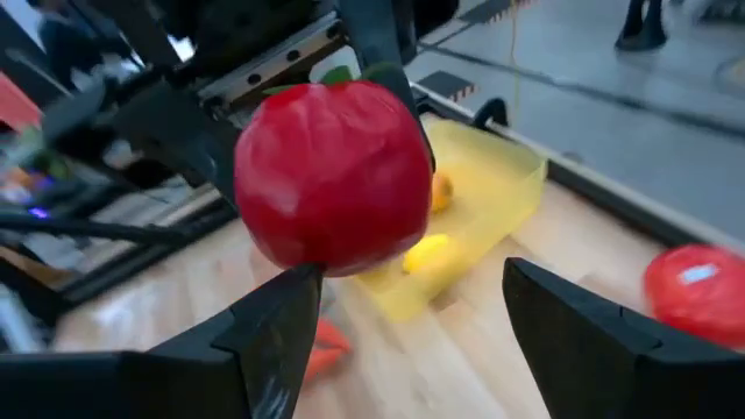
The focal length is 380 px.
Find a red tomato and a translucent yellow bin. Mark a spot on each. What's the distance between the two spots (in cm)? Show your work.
Red tomato: pixel (334, 169), depth ≈ 10.3 cm
Translucent yellow bin: pixel (495, 169), depth ≈ 52.2 cm
Offset in the image plane ≈ 18.1 cm
Depth offset = 52.2 − 10.3 = 41.9 cm
Distance = √(offset in the image plane² + depth offset²) = √(18.1² + 41.9²) = 45.6 cm
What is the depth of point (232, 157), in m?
0.145
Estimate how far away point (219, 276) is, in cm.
57.9
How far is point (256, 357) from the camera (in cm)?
6.4
